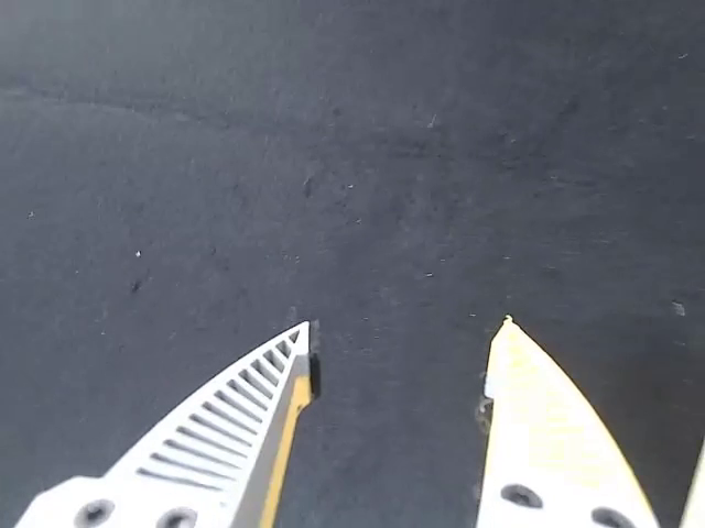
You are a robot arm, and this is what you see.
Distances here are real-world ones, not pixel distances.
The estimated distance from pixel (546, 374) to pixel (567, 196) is 0.119 m.
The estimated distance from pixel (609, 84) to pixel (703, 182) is 0.055 m.
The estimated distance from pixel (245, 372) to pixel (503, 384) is 0.054 m.
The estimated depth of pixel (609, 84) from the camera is 0.211 m.
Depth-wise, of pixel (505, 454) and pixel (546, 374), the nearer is pixel (505, 454).
